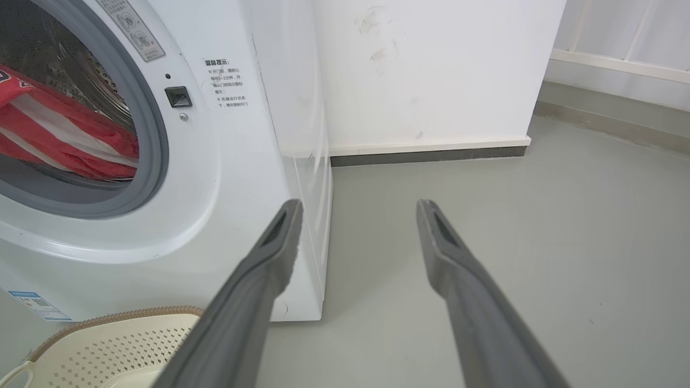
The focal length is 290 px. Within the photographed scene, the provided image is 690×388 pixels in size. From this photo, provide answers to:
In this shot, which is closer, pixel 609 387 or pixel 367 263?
pixel 609 387

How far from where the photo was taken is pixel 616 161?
0.931 m

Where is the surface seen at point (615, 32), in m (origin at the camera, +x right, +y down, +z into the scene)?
(1.041, -0.622, 1.033)

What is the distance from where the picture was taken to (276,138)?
32.5cm

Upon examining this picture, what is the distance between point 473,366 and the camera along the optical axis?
0.067 meters

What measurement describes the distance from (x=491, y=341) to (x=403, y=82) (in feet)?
2.906

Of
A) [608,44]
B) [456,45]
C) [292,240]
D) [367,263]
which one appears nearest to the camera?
[292,240]

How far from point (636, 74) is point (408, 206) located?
117.3 centimetres

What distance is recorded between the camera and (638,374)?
0.466 m

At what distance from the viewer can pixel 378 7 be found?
0.746 metres

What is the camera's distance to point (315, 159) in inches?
23.53

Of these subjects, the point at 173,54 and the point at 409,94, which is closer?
the point at 173,54

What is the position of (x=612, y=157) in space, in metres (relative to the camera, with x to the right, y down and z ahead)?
(0.924, -0.126, 0.948)

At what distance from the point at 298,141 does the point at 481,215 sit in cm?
59.5

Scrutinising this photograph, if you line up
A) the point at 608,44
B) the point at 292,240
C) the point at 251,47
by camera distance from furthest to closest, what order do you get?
the point at 608,44
the point at 251,47
the point at 292,240

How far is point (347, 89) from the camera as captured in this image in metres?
0.881

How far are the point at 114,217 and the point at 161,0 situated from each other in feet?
1.093

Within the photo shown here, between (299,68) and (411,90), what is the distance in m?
0.499

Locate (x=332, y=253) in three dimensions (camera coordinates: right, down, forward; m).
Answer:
(-0.032, 0.150, 0.742)

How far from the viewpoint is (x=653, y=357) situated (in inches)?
19.02

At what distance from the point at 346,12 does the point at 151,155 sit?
0.636 meters

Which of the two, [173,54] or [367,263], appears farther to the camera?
[367,263]

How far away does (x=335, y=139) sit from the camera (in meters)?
0.991
